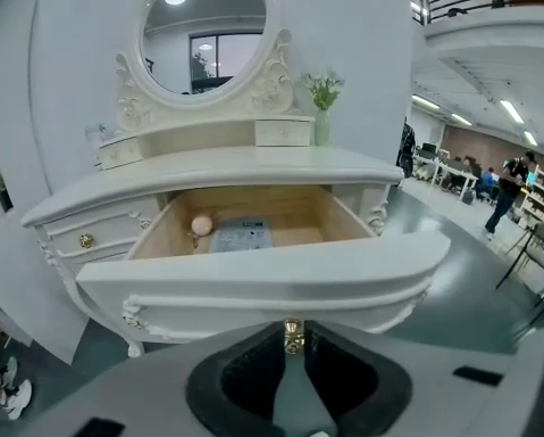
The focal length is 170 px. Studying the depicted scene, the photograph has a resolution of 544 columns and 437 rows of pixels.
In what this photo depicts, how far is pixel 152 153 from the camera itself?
0.528 m

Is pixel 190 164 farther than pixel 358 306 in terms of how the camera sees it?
Yes

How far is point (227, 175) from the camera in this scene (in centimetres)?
26.6

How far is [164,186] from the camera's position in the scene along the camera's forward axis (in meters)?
0.266

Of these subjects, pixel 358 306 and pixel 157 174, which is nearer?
pixel 358 306

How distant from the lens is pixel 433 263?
4.28 inches

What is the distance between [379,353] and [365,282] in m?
0.066

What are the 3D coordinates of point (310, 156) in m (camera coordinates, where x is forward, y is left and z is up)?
(0.359, -0.082, 0.137)

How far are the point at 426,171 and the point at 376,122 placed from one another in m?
5.541

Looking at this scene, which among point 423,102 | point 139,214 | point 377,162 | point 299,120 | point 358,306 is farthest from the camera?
point 423,102

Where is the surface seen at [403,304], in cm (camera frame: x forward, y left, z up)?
(11.9, -12.2, -7.9)

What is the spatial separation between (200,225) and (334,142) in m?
0.635

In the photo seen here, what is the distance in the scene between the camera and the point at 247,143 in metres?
0.555

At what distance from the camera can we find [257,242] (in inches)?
12.54

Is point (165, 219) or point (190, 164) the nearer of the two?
point (165, 219)

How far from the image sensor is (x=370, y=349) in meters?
0.055

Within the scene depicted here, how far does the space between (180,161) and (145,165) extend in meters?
0.113

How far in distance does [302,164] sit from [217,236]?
21.3cm

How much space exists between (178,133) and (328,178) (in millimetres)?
513

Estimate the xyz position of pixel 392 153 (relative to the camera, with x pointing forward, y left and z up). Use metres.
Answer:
(0.722, -0.599, 0.348)

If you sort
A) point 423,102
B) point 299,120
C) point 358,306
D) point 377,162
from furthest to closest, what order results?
point 423,102 → point 299,120 → point 377,162 → point 358,306

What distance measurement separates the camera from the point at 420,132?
3761 millimetres

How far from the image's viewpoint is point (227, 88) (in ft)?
1.684
